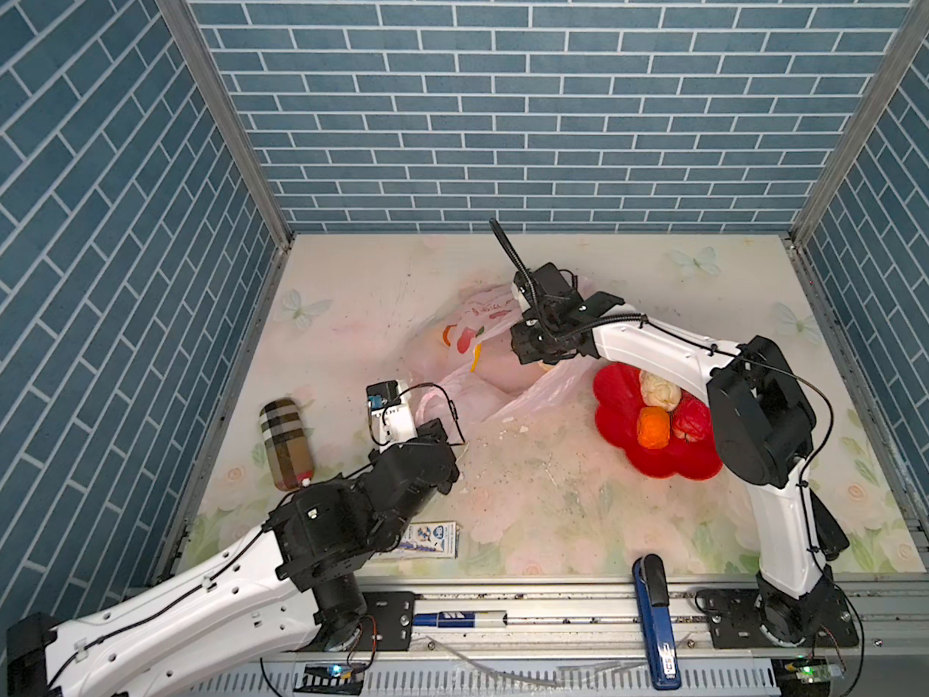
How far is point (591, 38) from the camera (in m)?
0.92
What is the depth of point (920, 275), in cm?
90.3
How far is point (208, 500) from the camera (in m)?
0.87
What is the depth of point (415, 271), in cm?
117.2
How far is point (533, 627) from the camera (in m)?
0.76
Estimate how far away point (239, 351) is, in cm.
109.3
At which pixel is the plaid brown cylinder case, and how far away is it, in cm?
(281, 419), 91.2 cm
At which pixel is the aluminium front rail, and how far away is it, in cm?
(750, 619), 74.9 cm
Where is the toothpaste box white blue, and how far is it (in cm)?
(427, 539), 81.1 cm
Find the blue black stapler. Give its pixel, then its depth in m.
(648, 569), 0.754 m
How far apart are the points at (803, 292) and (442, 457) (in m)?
0.92
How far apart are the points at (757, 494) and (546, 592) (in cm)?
37.6
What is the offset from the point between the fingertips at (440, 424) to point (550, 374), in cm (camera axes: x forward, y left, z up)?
5.8, -15.7, 6.0
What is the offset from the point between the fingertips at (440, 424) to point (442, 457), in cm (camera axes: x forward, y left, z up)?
-18.8, -3.0, 1.5
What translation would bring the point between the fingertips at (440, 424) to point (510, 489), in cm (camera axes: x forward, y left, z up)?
11.3, -9.6, -13.4
